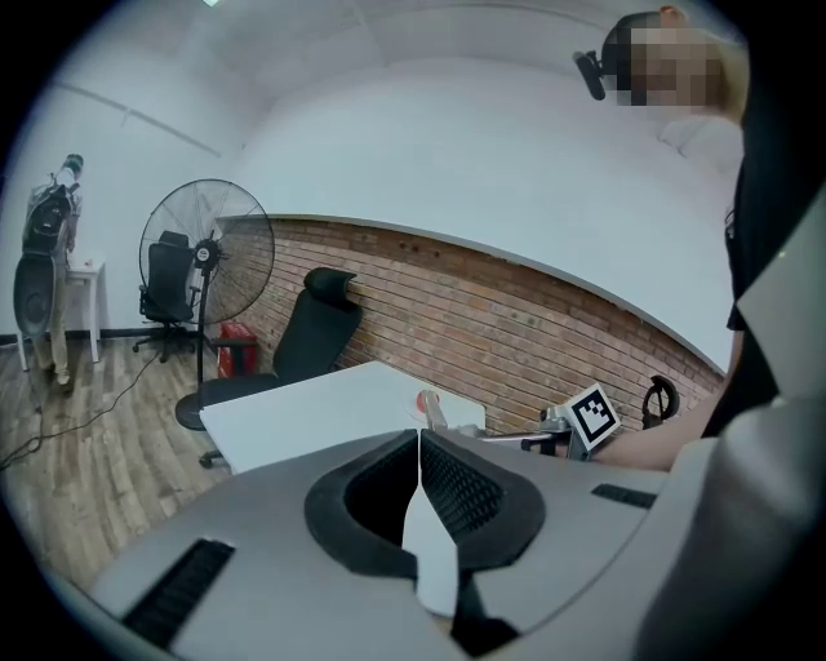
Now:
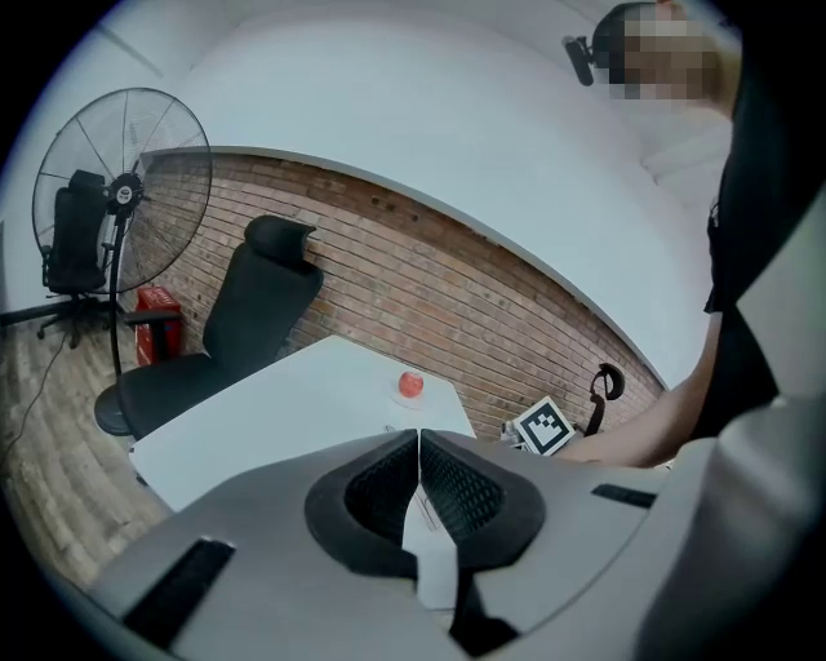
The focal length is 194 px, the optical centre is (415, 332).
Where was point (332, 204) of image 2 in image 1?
[370, 253]
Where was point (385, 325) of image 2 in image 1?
[418, 351]
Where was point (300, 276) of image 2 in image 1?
[344, 313]
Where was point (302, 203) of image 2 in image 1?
[347, 255]
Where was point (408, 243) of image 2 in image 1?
[433, 277]
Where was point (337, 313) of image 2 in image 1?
[378, 342]
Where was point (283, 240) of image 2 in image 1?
[330, 285]
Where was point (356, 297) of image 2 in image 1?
[393, 328]
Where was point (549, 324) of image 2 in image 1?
[590, 339]
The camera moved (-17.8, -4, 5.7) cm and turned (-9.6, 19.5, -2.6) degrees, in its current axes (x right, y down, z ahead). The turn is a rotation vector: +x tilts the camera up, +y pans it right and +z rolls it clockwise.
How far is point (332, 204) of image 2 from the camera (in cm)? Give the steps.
In image 1: (370, 253)
Lens distortion: too large to triangulate
Estimated depth ≈ 75.9 cm
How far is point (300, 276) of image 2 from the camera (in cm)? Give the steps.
In image 1: (344, 313)
Lens distortion: too large to triangulate
Estimated depth ≈ 67.9 cm
